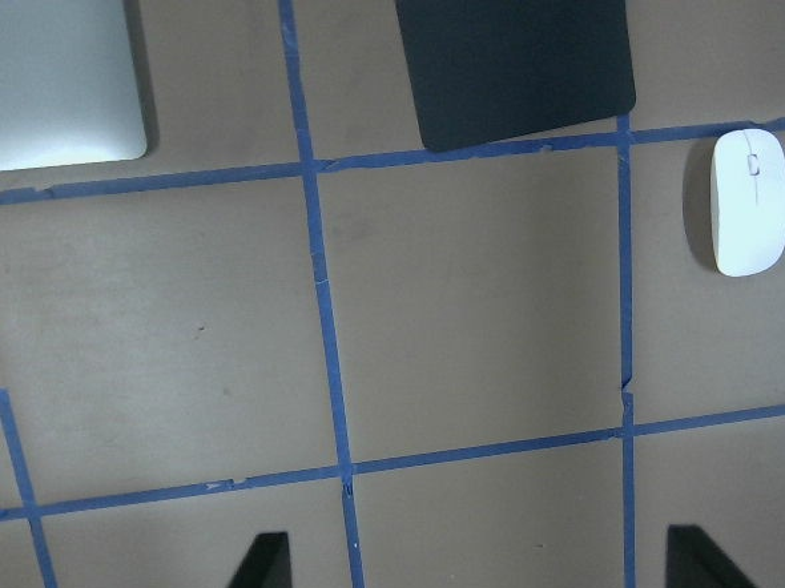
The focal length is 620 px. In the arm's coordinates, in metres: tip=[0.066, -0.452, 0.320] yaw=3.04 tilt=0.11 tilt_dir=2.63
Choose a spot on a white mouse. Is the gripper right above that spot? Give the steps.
White mouse: pixel (749, 182)
Where the gripper would land: (401, 328)
Gap right in the image ≈ 0.265 m
Gap up in the image ≈ 0.105 m
Image right, in the arm's axes = (cos(yaw), sin(yaw)) = (cos(3.04), sin(3.04)) = (-0.995, 0.101)
Image up, in the arm's axes = (-sin(yaw), cos(yaw)) = (-0.101, -0.995)
Move = gap right × image right + gap up × image up = 0.265 × (-0.995, 0.101) + 0.105 × (-0.101, -0.995) = (-0.274, -0.078) m
Target = tip + move = (0.066, -0.452) + (-0.274, -0.078) = (-0.208, -0.530) m
Distance to move = √((-0.274)² + (-0.078)²) = 0.285 m
Lined up (within 0.02 m)? 0.285 ≥ 0.02, so no
